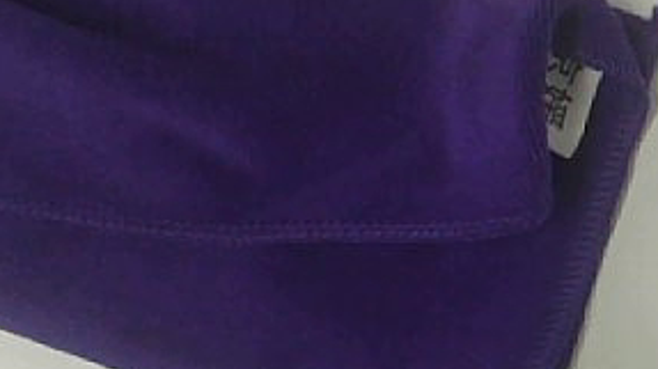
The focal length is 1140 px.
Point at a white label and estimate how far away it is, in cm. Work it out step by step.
Pixel: (565, 97)
Endpoints: (550, 149), (577, 63)
Size in pixels = √((577 - 550)² + (149 - 63)²) = 90 px
Real size ≈ 2.2 cm
Distance = focal length · real size / size in pixels = 1140 · 2.2 / 90 = 27.9 cm
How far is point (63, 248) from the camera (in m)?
0.30
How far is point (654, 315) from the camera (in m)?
0.29
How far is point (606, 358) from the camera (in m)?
0.29
